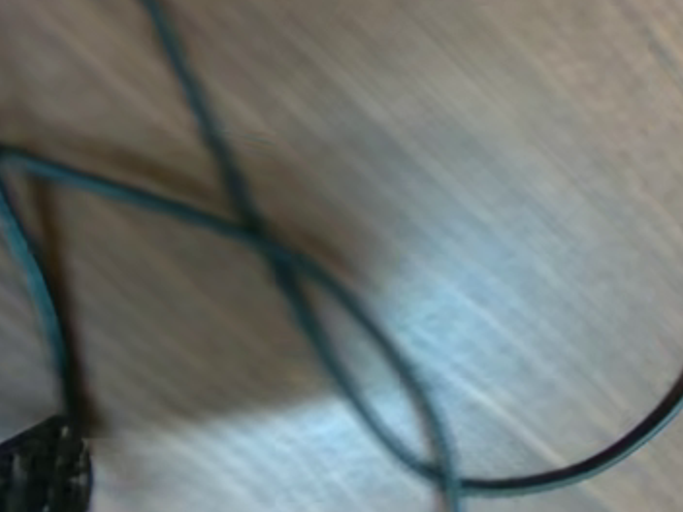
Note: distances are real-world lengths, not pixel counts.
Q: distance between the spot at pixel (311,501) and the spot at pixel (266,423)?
roughly 27mm

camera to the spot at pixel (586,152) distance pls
roughly 192mm

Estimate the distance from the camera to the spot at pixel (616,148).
roughly 194mm

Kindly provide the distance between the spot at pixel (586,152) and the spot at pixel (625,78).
roughly 27mm

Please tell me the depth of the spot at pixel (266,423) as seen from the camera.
roughly 183mm

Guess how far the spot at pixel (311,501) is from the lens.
roughly 187mm

